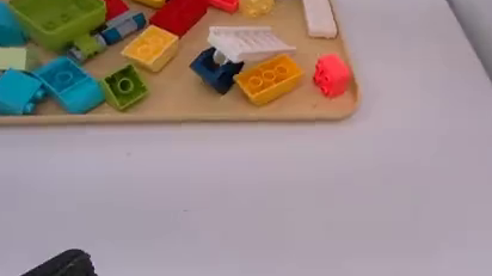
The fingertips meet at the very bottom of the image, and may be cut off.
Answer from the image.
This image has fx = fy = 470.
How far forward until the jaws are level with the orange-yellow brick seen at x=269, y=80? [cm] 34.9
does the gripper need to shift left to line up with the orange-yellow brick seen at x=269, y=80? Yes.
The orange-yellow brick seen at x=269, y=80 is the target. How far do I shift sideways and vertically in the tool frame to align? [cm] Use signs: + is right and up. (-4.8, -10.7)
